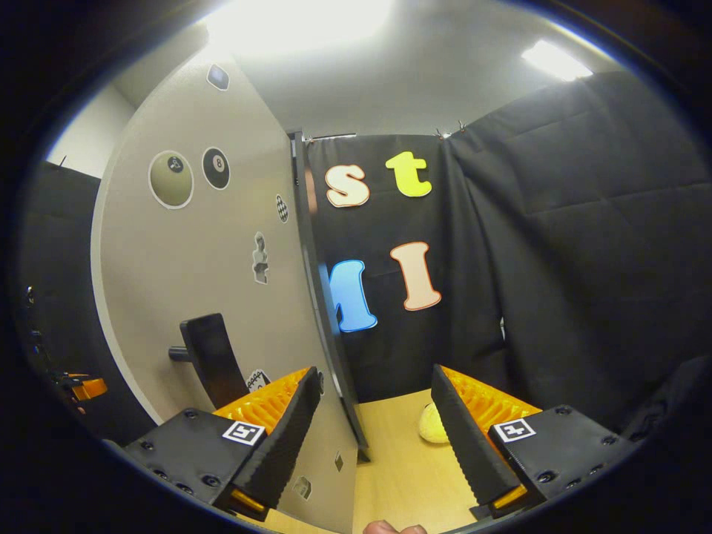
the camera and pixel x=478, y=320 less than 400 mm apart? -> No.
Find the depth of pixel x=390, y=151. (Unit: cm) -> About 98.3 cm.
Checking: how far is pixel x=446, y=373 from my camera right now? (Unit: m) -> Close to 0.124 m.
